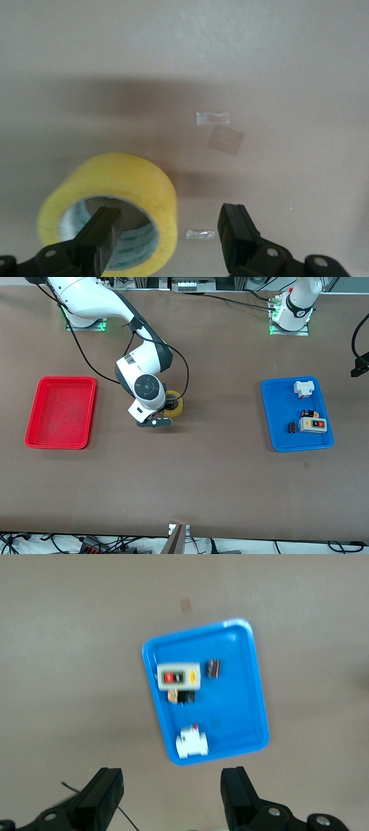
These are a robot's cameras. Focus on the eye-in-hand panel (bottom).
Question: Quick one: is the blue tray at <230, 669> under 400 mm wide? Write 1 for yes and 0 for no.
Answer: 1

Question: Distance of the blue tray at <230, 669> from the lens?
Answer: About 561 mm

